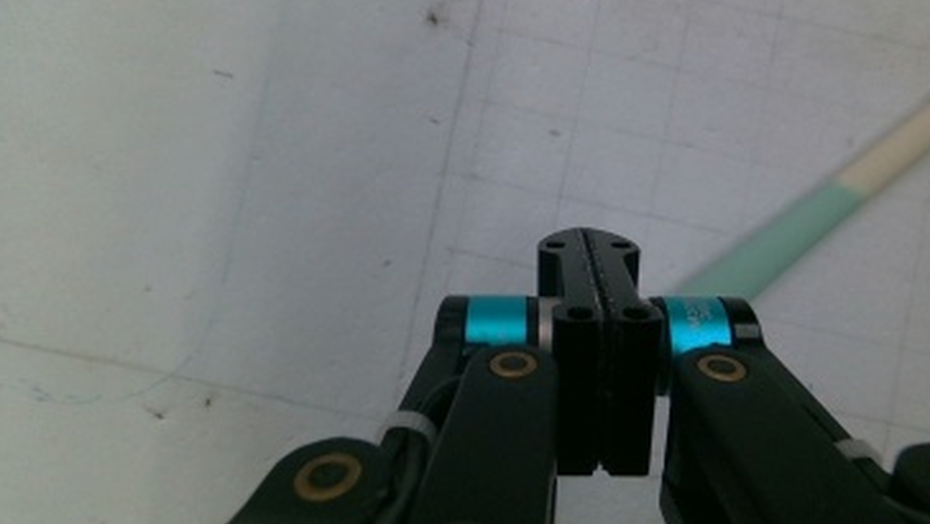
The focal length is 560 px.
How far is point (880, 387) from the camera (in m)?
0.143
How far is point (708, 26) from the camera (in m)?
0.145
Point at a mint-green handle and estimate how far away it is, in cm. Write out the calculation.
Location: (767, 251)
Edge pixels: (759, 228), (787, 267)
Size in pixels = sqrt((787 - 759)^2 + (267 - 228)^2) = 48 px
Physical size ≈ 1.2 cm
Distance from the camera = focal length * physical size / size in pixels = 560 * 1.2 / 48 = 14.0 cm
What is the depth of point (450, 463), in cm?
5.4
